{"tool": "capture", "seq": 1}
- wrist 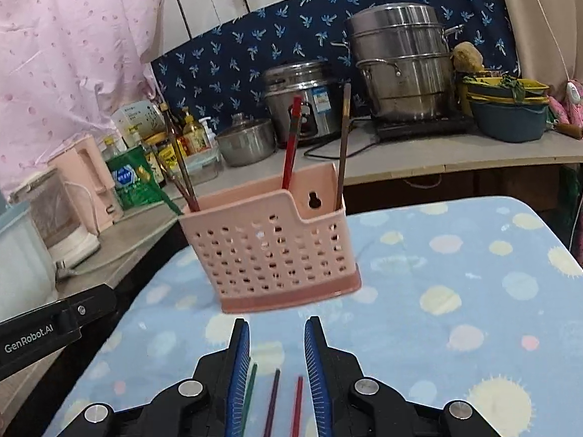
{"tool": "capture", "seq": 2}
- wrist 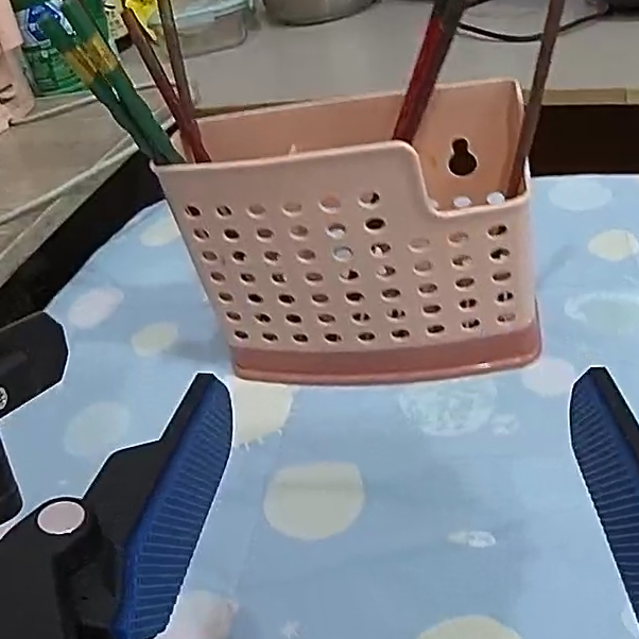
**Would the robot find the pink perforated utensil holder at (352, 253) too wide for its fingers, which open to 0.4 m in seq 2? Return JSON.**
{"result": false}

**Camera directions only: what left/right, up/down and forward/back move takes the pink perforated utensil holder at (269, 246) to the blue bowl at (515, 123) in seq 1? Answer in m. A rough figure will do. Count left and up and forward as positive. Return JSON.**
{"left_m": -0.57, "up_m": 0.29, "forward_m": 0.18}

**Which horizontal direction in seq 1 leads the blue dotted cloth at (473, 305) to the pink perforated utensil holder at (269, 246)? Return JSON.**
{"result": "left"}

